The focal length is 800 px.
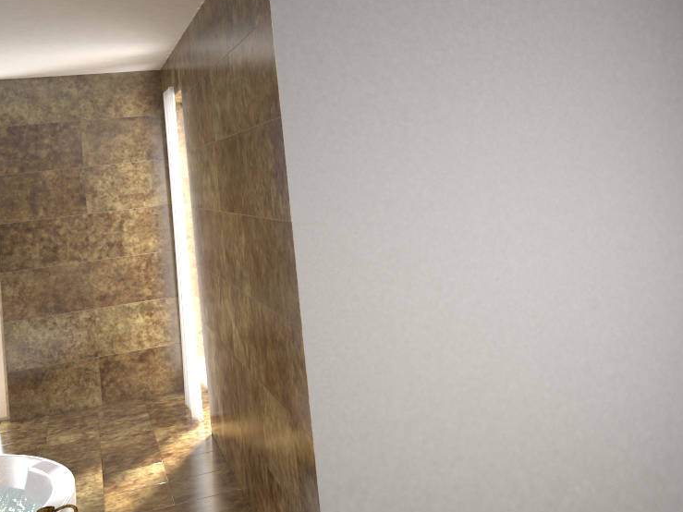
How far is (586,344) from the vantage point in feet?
10.2

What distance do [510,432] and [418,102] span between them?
123 centimetres

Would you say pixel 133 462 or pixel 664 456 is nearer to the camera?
pixel 664 456

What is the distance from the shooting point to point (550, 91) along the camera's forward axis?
2994mm

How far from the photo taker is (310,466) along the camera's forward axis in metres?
2.89

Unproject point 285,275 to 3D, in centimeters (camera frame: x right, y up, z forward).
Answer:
(-20, -6, 291)

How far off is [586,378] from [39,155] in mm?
4478

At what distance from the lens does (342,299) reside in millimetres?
2799

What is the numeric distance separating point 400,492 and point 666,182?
156 cm

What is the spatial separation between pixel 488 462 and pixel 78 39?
328 centimetres

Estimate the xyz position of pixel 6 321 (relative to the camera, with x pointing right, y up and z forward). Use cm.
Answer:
(-245, -45, 606)

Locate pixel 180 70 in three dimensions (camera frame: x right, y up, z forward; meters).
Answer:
(-1.04, 1.19, 5.05)

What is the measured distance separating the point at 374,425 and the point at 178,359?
3.86m

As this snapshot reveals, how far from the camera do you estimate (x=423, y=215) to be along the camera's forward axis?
287 cm

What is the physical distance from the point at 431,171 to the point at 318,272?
54 centimetres

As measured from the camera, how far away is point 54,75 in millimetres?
5951

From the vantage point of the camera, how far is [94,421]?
5925 millimetres

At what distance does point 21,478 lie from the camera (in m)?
4.60

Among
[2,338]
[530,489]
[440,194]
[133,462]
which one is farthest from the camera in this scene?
[2,338]

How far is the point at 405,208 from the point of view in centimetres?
285

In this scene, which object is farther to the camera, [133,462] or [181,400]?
[181,400]

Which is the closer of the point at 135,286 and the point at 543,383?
the point at 543,383

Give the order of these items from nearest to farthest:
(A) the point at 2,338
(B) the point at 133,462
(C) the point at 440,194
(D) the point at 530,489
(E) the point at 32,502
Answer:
(C) the point at 440,194, (D) the point at 530,489, (E) the point at 32,502, (B) the point at 133,462, (A) the point at 2,338
